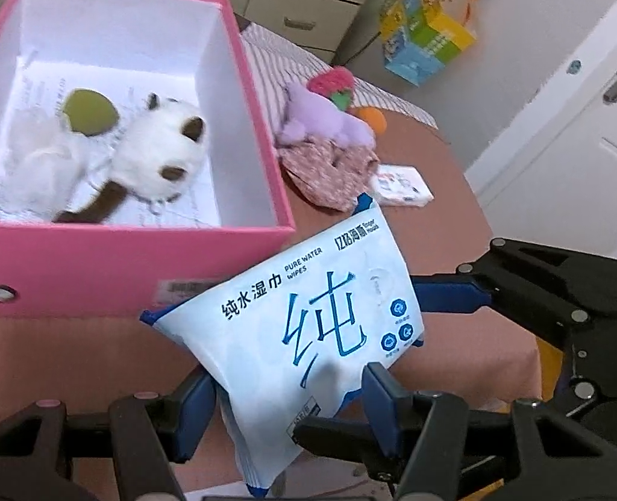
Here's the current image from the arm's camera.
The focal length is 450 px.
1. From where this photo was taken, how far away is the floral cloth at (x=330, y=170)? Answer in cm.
Close to 43.3 cm.
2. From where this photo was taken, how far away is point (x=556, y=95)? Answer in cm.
Close to 75.9 cm.
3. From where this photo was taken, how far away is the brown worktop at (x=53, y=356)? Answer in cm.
Close to 25.9 cm.
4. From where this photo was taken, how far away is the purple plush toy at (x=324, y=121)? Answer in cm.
Close to 46.2 cm.
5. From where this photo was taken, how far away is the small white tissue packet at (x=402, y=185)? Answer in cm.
Close to 48.6 cm.
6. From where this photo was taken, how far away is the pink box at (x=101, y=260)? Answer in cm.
Close to 22.7 cm.
